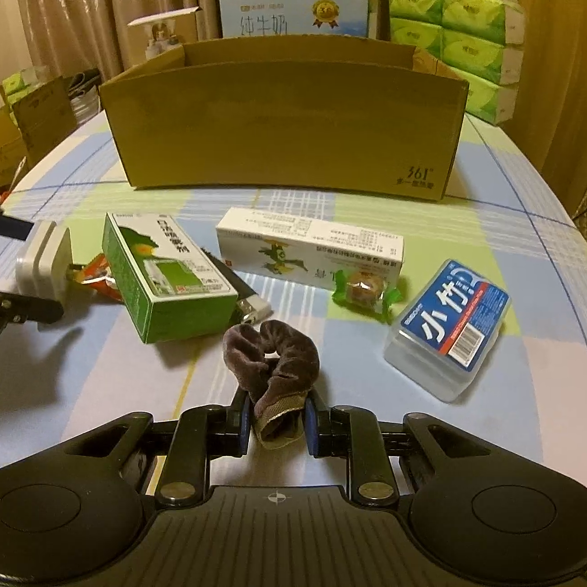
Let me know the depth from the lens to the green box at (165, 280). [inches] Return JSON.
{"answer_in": 7.1}

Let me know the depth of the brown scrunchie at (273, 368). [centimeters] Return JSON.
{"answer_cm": 13.0}

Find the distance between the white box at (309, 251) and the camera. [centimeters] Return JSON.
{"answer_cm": 21.2}

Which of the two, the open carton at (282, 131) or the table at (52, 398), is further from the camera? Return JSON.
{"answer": "open carton"}

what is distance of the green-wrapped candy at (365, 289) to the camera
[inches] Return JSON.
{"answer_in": 7.8}

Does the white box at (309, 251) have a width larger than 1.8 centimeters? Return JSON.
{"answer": true}

